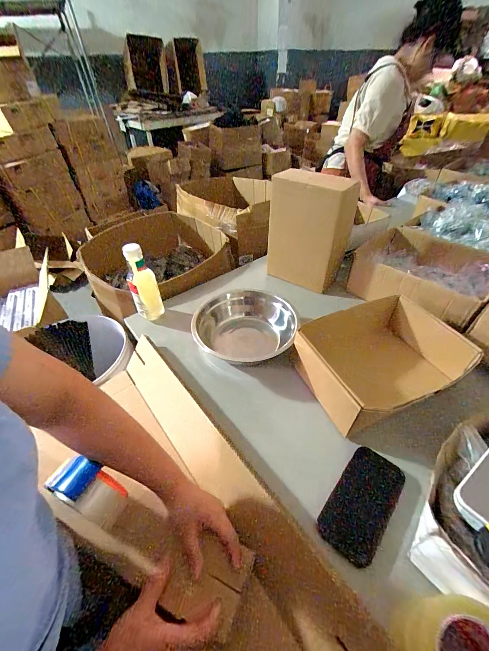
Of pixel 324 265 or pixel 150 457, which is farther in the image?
pixel 324 265

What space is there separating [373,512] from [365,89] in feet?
5.16

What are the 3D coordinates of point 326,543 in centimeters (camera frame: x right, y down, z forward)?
(11.8, 31.3, 40.2)

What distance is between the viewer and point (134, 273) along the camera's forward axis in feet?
2.29

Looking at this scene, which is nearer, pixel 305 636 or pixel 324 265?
pixel 305 636

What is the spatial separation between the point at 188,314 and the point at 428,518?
0.66m

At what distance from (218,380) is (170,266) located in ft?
2.65

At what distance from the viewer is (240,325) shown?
0.77 metres

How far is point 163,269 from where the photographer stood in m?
1.29

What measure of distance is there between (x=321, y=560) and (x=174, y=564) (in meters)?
0.20

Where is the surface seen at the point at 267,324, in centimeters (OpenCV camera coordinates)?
(6.1, -0.4, 73.8)

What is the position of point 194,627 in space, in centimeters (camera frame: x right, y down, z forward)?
(-5.9, 36.0, 33.3)

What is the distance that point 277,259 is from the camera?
48.15 inches

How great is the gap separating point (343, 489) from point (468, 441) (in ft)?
0.68

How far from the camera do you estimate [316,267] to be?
116.2 centimetres

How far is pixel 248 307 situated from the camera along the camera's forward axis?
30.04 inches

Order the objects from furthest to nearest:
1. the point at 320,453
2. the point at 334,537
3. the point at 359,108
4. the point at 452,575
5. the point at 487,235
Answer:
the point at 359,108, the point at 487,235, the point at 320,453, the point at 334,537, the point at 452,575

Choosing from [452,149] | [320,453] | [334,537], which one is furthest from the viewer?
[452,149]

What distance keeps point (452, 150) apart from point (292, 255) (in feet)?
3.95

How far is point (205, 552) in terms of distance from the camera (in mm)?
384

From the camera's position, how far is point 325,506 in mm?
435

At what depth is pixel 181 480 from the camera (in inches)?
16.41

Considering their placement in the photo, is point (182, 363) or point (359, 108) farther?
point (359, 108)
